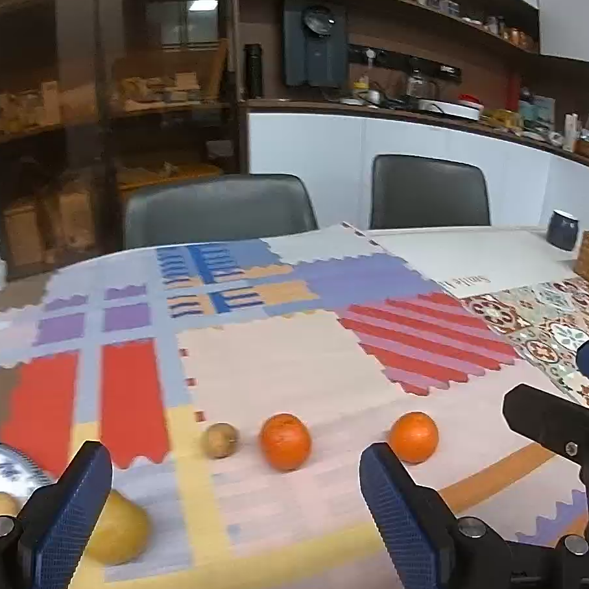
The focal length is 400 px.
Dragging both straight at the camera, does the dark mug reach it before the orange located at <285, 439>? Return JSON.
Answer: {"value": "no"}
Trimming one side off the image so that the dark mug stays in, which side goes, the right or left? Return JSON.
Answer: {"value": "left"}
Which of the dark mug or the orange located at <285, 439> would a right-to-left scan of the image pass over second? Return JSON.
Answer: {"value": "the orange"}
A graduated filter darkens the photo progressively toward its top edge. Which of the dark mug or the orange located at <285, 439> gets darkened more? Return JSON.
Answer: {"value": "the dark mug"}
